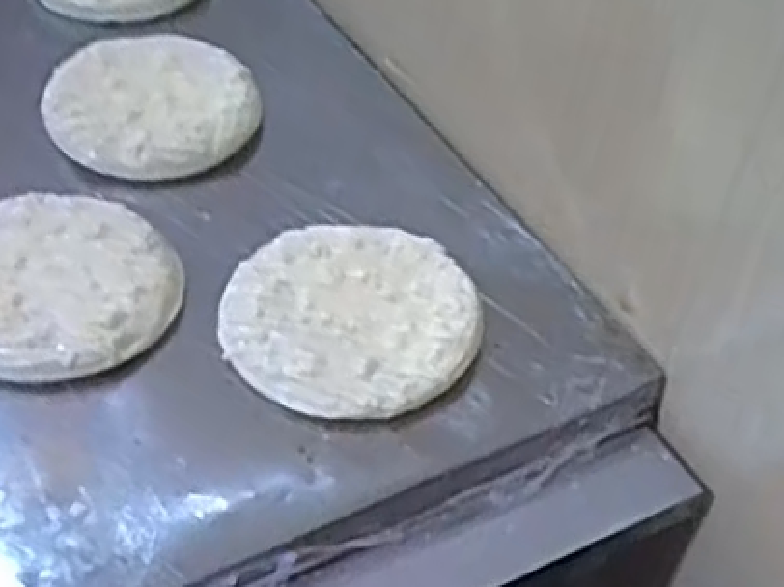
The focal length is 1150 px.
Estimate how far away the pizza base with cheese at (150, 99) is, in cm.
81.4
